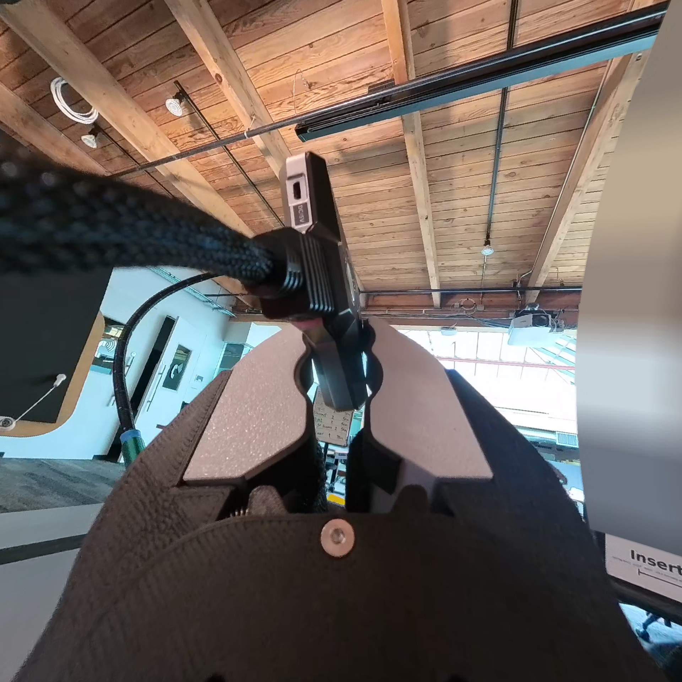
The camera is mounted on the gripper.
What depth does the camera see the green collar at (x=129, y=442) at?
approx. 0.149 m

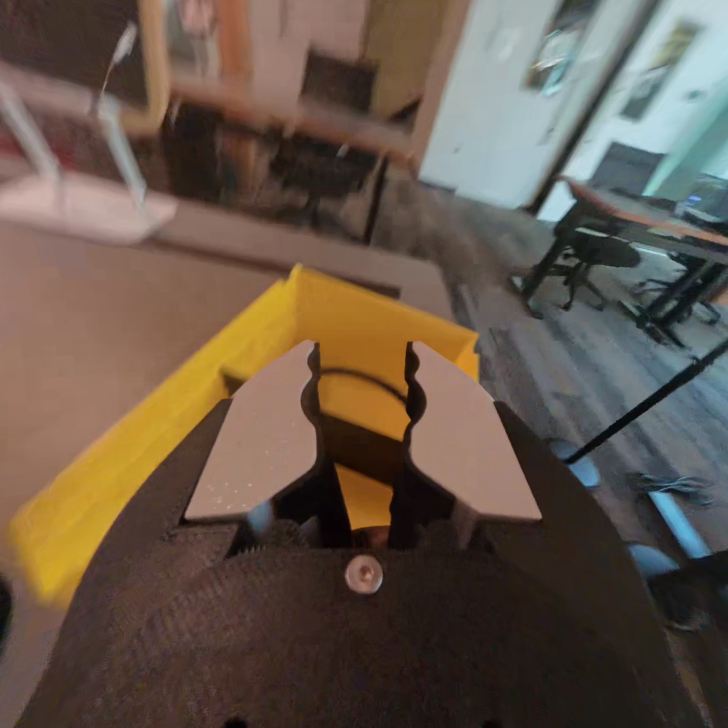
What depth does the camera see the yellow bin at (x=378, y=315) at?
approx. 0.336 m

